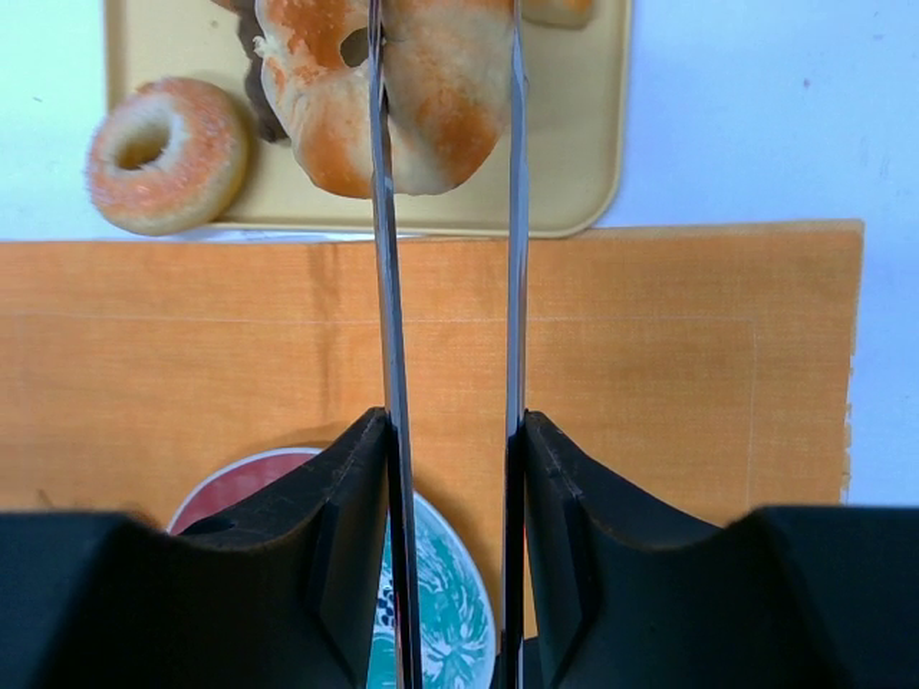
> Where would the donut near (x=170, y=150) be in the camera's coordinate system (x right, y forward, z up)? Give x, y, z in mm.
-157, 310, 106
